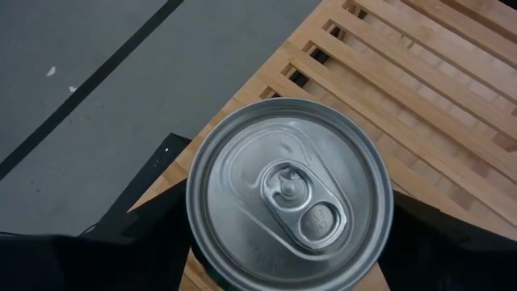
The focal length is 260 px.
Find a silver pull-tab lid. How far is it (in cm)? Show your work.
Pixel: (302, 202)
Edges: (269, 166), (334, 240)
Apparent size = √((334 - 269)² + (240 - 166)²) = 98 px
Physical size ≈ 2.5 cm
Depth = focal length × physical size / apparent size = 260 × 2.5 / 98 = 6.6 cm
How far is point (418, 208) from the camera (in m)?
0.077
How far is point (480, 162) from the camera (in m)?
0.188
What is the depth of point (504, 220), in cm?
17.8
